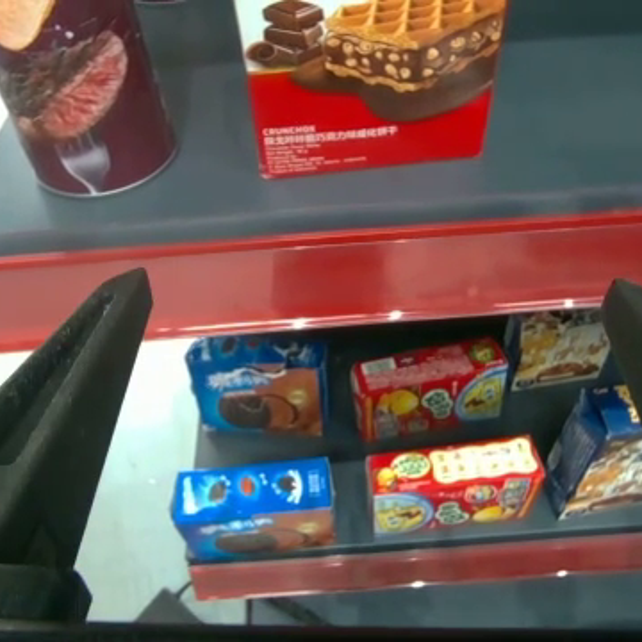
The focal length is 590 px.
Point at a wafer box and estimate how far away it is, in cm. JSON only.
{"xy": [371, 70], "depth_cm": 22.0}
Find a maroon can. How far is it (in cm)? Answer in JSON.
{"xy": [63, 50], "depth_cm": 20.8}
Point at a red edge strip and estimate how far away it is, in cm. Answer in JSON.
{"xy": [637, 551], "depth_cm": 54.6}
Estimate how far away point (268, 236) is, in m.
0.239
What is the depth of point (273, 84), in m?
0.221
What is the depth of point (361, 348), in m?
0.620
